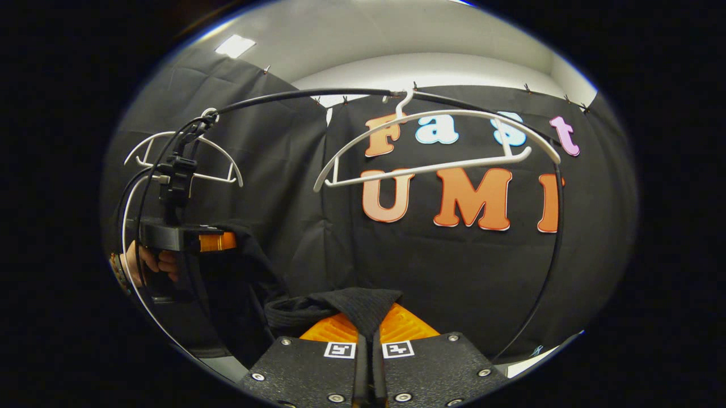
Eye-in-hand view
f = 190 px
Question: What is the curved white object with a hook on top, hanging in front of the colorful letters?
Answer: It is a clothes hanger.

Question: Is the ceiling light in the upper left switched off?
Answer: No, it's on.

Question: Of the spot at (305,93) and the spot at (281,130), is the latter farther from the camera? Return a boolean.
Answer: true

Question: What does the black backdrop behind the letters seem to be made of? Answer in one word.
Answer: Fabric

